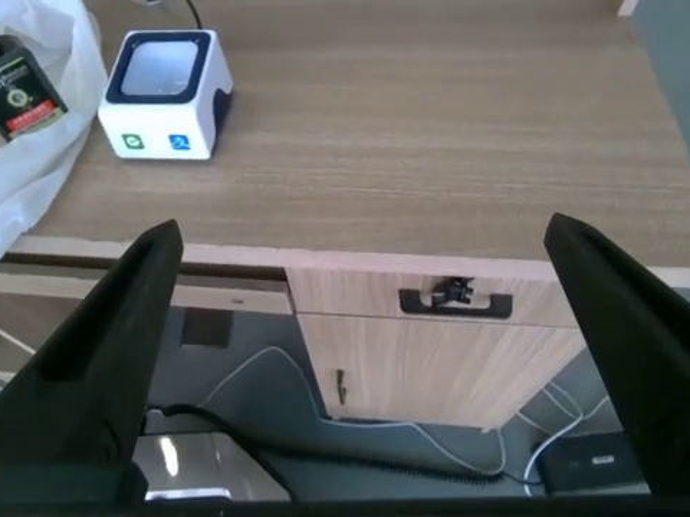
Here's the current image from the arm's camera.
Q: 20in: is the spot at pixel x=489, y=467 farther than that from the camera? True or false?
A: True.
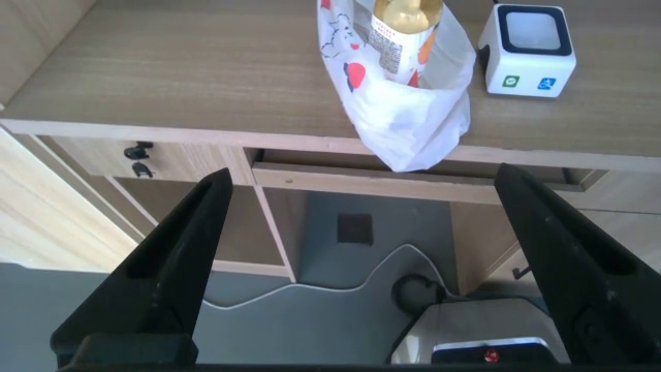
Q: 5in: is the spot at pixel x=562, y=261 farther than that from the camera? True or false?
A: False.
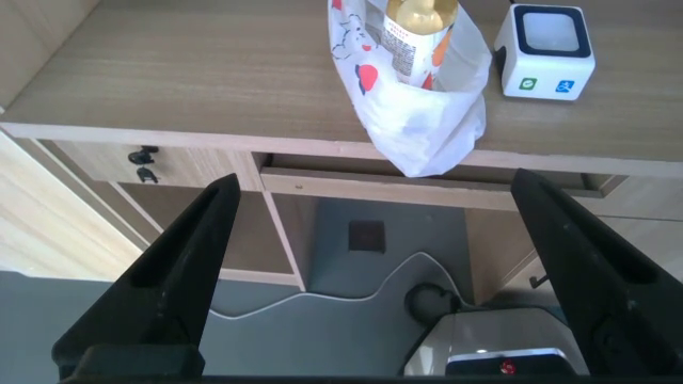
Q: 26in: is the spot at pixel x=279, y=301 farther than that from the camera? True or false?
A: True.
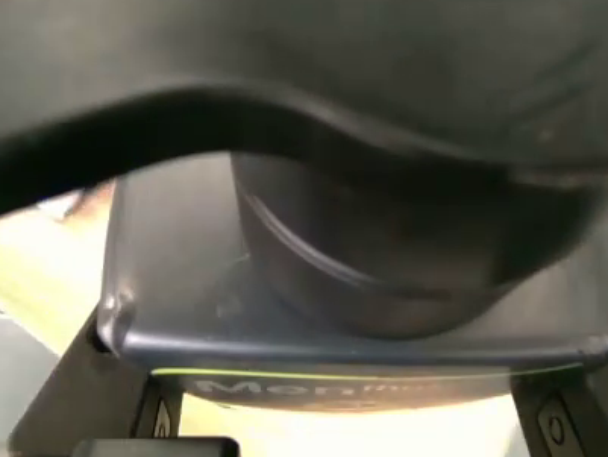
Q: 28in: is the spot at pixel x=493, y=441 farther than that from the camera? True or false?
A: False.
